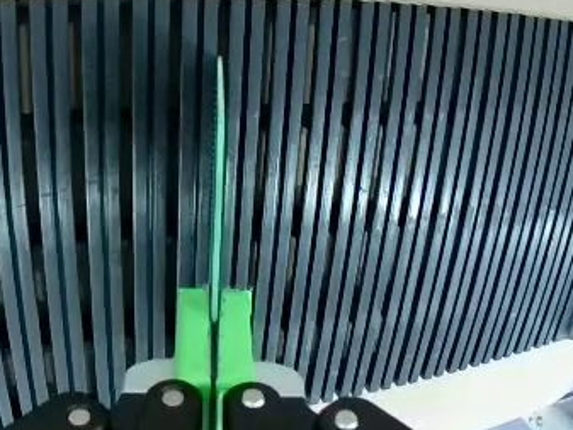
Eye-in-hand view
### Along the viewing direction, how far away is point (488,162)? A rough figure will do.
255 mm

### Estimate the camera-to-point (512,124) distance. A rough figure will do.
251 mm

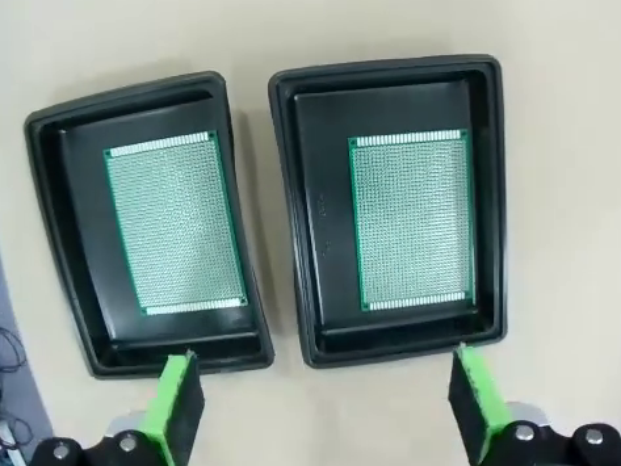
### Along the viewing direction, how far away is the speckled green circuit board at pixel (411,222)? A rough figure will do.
312 mm

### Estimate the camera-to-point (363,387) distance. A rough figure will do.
346 mm

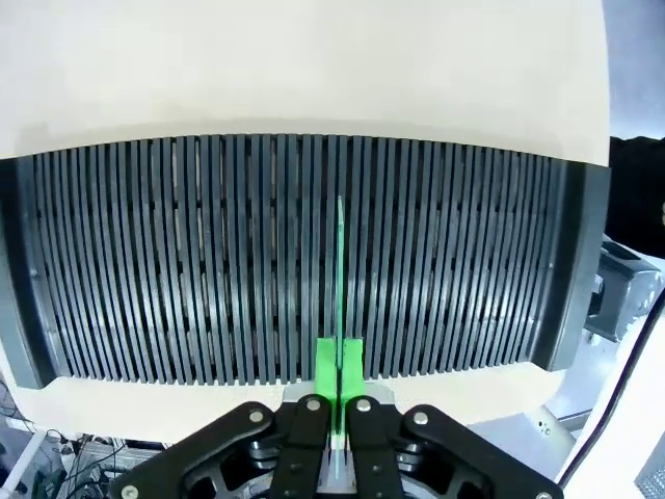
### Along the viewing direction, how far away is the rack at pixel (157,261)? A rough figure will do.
232 mm

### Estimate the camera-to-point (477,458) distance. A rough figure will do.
79 mm

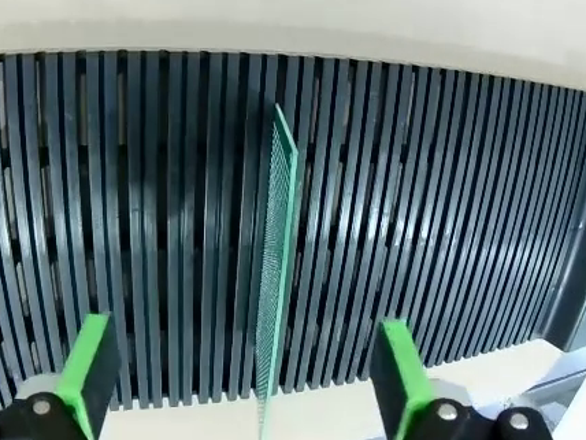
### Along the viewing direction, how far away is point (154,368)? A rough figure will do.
230 mm

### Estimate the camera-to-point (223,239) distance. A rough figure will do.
215 mm

